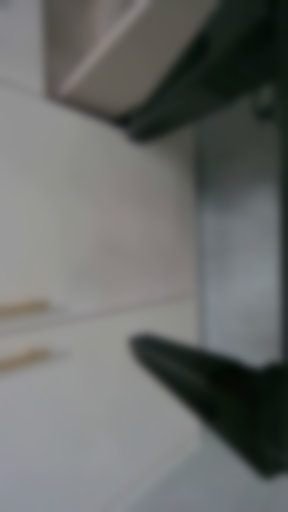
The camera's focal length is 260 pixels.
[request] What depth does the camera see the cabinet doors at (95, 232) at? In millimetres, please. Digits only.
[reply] 520
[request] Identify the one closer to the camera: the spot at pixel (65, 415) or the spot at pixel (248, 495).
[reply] spot at pixel (65, 415)
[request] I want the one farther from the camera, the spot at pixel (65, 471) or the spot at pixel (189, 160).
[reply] spot at pixel (189, 160)
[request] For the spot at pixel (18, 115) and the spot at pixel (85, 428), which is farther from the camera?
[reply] spot at pixel (85, 428)
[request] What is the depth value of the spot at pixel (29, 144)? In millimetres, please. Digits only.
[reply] 435
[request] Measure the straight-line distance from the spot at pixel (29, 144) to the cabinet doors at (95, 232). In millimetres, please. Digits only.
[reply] 188
